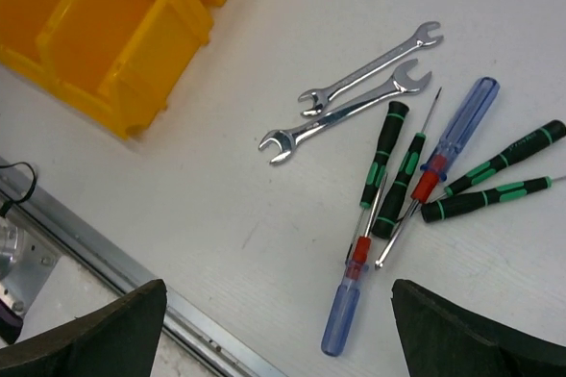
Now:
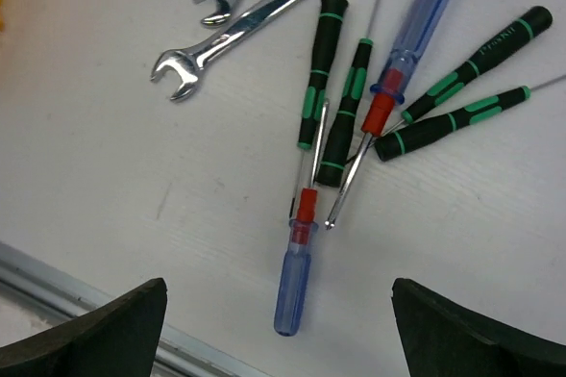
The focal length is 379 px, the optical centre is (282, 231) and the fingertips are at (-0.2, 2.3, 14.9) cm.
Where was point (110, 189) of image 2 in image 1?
[212, 222]
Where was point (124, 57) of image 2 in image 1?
[242, 132]
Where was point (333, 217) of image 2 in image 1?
[382, 260]
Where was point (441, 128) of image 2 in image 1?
[475, 201]
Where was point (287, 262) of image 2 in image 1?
[339, 293]
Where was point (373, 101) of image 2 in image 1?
[421, 176]
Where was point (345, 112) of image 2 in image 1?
[399, 182]
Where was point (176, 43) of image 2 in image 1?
[280, 126]
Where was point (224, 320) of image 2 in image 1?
[280, 339]
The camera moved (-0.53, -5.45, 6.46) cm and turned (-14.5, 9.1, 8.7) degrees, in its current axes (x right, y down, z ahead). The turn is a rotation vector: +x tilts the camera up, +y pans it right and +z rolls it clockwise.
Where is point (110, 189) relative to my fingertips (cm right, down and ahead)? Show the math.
Match in image 1: (212, 222)
Lens distortion: small
With the camera's turn undone = (212, 222) rotated by (14.5, -9.1, -8.7) degrees = (135, 138)
Shift in y = 138 − 189 = -51 px
Pixels from centre = 138 − 231 = -93 px
Depth = (focal length × move down − pixels from centre × move ahead) / shift = (379 × (-5.45) − (-93) × 6.46) / (-51) = (-2065.55 − (-600.78)) / (-51) = -1464.77 / (-51) = 28.7 cm
Right of the camera = (x − centre x) × depth / focal length = (110 − 282) × 28.7 / 379 = -13.0 cm
Down from the camera = (y − centre y) × depth / focal length = (189 − 231) × 28.7 / 379 = -3.2 cm
Offset = (right, down, depth) − fingertips = (-13.0, -3.2, 28.7) − (-0.2, 2.3, 14.9) = (-12.8, -5.5, 13.8) cm
Between the fingers? no
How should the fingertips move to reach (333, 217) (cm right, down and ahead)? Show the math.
Match in image 1: (382, 260)
Lens distortion: small
With the camera's turn undone = (382, 260) rotated by (14.5, -9.1, -8.7) degrees = (317, 153)
Shift in y = 153 − 217 = -64 px
Pixels from centre = 153 − 231 = -78 px
Depth = (focal length × move down − pixels from centre × move ahead) / shift = (379 × (-5.45) − (-78) × 6.46) / (-64) = (-2065.55 − (-503.88)) / (-64) = -1561.67 / (-64) = 24.4 cm
Right of the camera = (x − centre x) × depth / focal length = (333 − 282) × 24.4 / 379 = 3.3 cm
Down from the camera = (y − centre y) × depth / focal length = (217 − 231) × 24.4 / 379 = -0.9 cm
Offset = (right, down, depth) − fingertips = (3.3, -0.9, 24.4) − (-0.2, 2.3, 14.9) = (3.5, -3.2, 9.5) cm
Between the fingers? no
